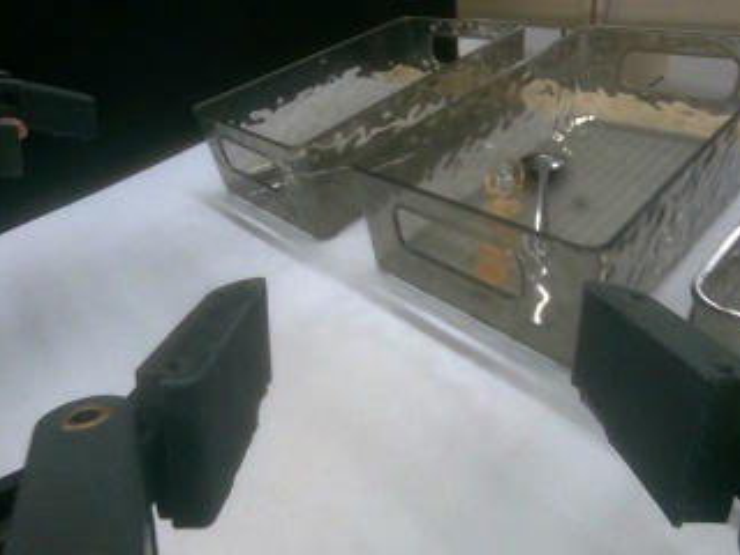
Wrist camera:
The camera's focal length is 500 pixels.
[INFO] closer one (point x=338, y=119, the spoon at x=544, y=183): The spoon at x=544, y=183.
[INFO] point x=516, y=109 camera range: 38.1cm.
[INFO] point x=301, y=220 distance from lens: 37.4cm.
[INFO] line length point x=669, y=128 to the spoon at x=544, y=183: 12.8cm.
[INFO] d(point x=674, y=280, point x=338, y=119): 35.9cm.
